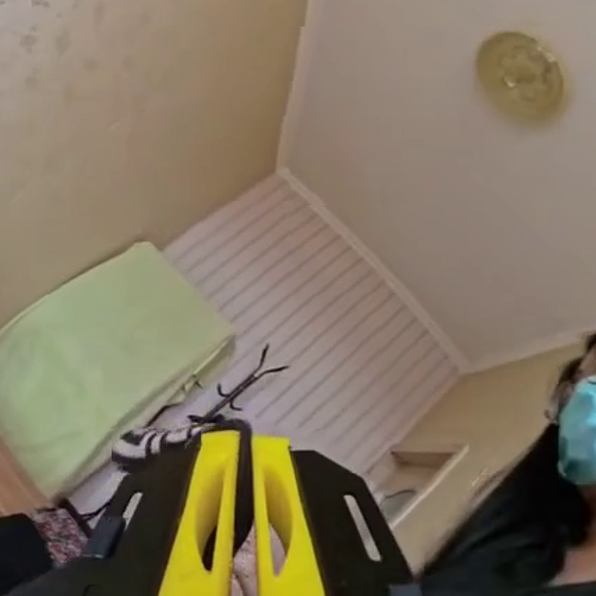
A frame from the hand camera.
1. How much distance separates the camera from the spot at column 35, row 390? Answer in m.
2.320 meters.
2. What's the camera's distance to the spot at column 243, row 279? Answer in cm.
345.8 centimeters.
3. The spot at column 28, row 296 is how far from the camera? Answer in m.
2.446 meters.
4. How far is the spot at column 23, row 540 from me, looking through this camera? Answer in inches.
35.3 inches.
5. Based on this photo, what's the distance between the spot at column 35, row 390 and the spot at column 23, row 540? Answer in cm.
170.9 centimeters.
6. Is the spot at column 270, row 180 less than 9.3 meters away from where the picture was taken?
Yes.
